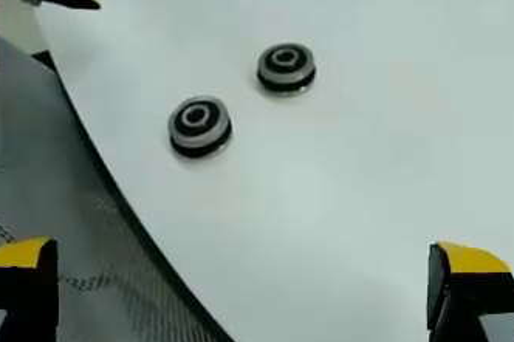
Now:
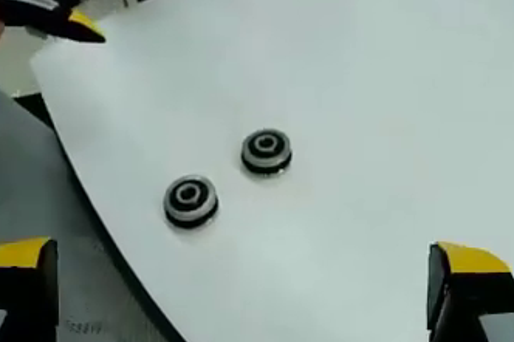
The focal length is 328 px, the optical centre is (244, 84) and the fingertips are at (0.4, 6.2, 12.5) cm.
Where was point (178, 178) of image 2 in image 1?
[185, 101]
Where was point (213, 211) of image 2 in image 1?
[225, 135]
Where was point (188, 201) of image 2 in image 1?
[195, 125]
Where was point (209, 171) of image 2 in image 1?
[220, 91]
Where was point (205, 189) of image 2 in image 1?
[215, 110]
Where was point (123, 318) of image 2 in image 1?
[127, 263]
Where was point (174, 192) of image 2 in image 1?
[179, 115]
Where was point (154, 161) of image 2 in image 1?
[159, 90]
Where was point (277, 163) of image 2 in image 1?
[298, 79]
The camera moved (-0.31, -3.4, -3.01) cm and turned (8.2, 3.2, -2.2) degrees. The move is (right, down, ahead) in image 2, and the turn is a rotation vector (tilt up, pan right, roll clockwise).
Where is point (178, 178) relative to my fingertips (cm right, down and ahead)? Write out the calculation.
Match in image 1: (185, 101)
Lens distortion: too large to triangulate
Depth ≈ 28.2 cm
Right of the camera ≈ -5.9 cm
Down from the camera ≈ 8.5 cm
Offset = (right, down, depth) - fingertips = (-5.9, 8.5, 28.2) - (0.4, 6.2, 12.5) = (-6.3, 2.3, 15.7) cm
Between the fingers? no
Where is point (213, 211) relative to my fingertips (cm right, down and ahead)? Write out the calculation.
Match in image 1: (225, 135)
Lens distortion: too large to triangulate
Depth ≈ 24.2 cm
Right of the camera ≈ -2.4 cm
Down from the camera ≈ 10.0 cm
Offset = (right, down, depth) - fingertips = (-2.4, 10.0, 24.2) - (0.4, 6.2, 12.5) = (-2.8, 3.8, 11.7) cm
Between the fingers? no
